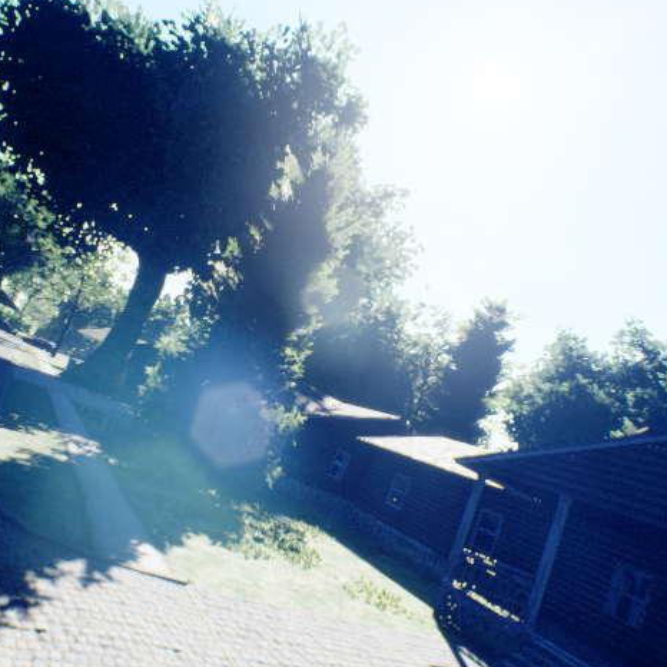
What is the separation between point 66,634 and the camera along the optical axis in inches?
185

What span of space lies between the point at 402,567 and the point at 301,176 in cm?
1634

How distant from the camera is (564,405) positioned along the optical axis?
5688cm

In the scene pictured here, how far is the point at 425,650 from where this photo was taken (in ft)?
32.8

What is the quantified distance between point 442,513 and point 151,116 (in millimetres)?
31418

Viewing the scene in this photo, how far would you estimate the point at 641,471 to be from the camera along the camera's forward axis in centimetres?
1149

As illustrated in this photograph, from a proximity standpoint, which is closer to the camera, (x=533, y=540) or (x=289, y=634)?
(x=289, y=634)

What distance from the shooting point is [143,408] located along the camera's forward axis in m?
14.4

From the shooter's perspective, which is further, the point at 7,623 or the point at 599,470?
the point at 599,470

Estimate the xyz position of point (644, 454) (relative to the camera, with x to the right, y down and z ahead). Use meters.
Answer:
(7.36, 2.91, 11.62)

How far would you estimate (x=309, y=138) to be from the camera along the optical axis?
144ft

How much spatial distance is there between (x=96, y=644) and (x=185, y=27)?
1368 inches

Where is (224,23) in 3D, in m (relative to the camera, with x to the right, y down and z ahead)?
(-10.92, -30.26, 45.11)

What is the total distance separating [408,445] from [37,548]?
19847 millimetres

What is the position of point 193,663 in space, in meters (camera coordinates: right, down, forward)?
(-1.74, 4.09, 5.38)

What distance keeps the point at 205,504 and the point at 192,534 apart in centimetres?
386

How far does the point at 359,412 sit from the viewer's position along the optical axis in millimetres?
27708

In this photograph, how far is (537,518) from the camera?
57.6ft

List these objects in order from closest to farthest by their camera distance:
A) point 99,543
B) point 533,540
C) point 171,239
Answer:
point 99,543 → point 533,540 → point 171,239

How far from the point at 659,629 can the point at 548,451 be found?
256 inches

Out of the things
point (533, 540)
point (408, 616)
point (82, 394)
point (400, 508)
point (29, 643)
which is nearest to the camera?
point (29, 643)

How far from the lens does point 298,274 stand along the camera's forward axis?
52.9ft

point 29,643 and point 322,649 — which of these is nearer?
point 29,643
